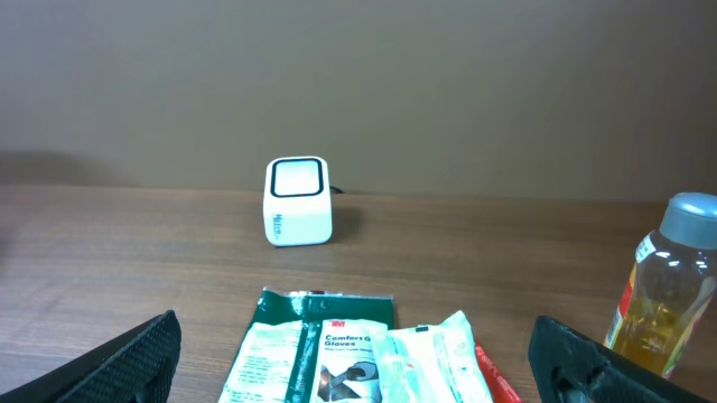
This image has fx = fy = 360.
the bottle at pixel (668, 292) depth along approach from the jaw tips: 0.115 m
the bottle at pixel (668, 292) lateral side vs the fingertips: right
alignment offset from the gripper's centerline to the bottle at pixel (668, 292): right 0.201 m, down 0.079 m
